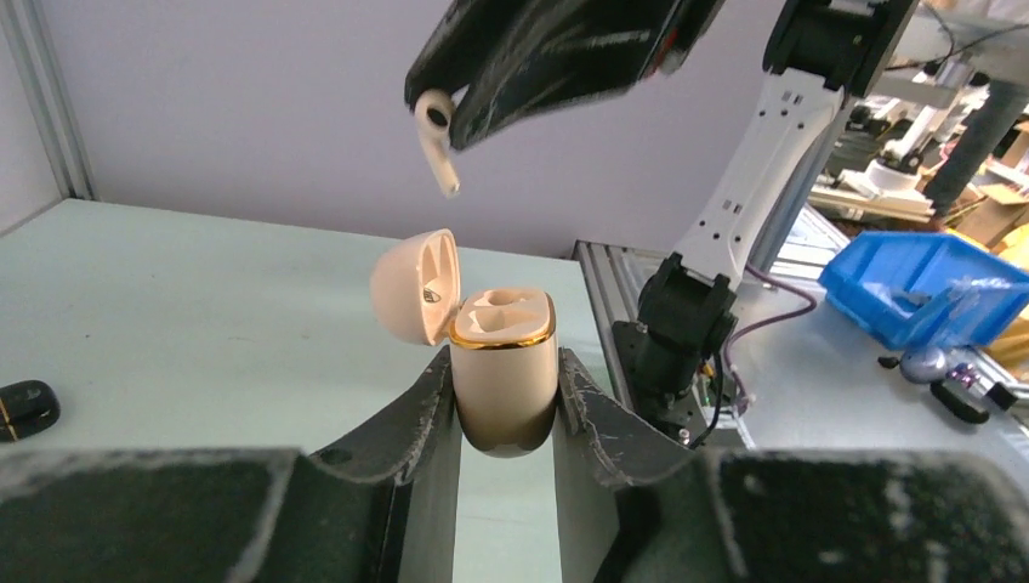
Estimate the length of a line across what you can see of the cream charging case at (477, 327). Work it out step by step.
True size ≈ 5.1 cm
Edges: (411, 238), (551, 425)
Apparent size = √((551 - 411)² + (425 - 238)²) = 234 px
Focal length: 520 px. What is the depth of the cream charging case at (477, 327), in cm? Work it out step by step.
Depth = focal length · true size / apparent size = 520 · 5.1 / 234 = 11.3 cm
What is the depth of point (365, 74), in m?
0.673
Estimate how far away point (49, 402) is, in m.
0.410
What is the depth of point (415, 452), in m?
0.077
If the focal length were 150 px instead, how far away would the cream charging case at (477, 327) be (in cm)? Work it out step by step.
Depth = focal length · true size / apparent size = 150 · 5.1 / 234 = 3.3 cm
